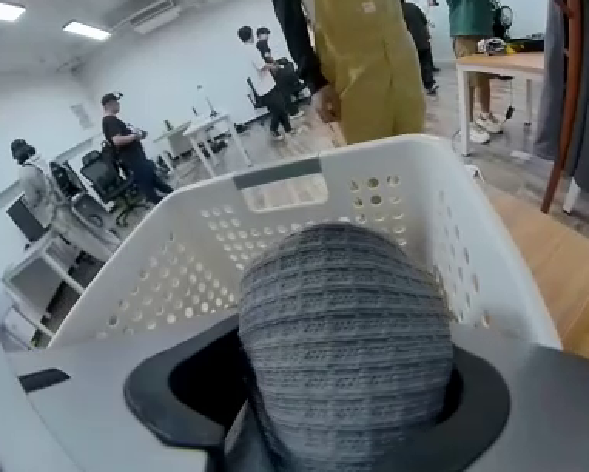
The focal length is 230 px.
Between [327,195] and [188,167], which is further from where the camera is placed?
[188,167]

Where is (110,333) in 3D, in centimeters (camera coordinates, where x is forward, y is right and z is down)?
(15.5, -14.3, 8.1)

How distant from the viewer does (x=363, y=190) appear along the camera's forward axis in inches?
6.78

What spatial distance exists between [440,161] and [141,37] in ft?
17.624

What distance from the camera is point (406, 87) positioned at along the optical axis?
57.9 centimetres

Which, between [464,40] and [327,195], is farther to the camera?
[464,40]

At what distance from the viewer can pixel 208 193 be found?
0.215 meters

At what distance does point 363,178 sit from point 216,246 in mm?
173

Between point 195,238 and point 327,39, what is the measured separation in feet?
2.060

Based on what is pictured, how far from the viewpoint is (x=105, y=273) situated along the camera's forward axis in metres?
0.162

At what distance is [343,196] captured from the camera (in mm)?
181

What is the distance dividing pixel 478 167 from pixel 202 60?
4.594m

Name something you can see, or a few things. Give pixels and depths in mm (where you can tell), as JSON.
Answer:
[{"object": "basket", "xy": [326, 167], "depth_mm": 169}, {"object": "bulging grey ribbed knit", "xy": [344, 309]}, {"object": "coat stand", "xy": [572, 28]}]

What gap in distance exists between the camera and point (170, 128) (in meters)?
3.979

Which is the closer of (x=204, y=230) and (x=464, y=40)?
(x=204, y=230)

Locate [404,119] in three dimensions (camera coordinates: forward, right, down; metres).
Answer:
(0.647, 0.359, -0.371)

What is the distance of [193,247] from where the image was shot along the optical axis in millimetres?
243

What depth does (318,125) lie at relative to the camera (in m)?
3.129
